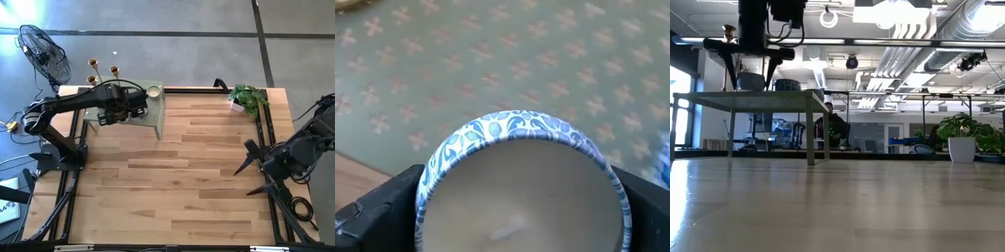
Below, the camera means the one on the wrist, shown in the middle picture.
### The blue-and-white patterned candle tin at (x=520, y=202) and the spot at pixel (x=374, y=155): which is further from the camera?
spot at pixel (x=374, y=155)

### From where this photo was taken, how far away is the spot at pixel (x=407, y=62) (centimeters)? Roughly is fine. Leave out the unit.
11

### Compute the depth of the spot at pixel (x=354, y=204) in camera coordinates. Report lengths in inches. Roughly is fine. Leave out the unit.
3

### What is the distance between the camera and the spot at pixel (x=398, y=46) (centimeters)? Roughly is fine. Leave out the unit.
11

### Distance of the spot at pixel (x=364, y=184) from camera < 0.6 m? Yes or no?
yes

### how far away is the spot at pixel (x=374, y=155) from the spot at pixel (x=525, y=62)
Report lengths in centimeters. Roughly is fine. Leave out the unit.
7

